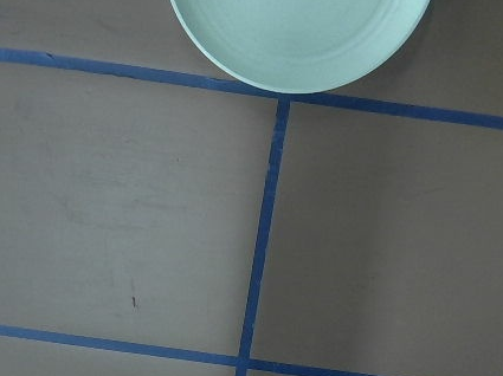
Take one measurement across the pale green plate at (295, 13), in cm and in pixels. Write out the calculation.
Actual size ≈ 17.9 cm
Edge pixels: (176, 14), (421, 14)
Apparent size = 421 - 176 = 245 px
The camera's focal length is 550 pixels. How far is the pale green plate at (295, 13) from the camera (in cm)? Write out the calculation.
Distance = focal length * actual size / apparent size = 550 * 17.9 / 245 = 40.2 cm
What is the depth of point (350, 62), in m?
0.416
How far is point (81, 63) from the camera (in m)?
0.437
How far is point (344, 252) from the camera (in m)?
0.467
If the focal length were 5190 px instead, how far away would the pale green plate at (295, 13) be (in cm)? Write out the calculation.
Distance = focal length * actual size / apparent size = 5190 * 17.9 / 245 = 379.2 cm
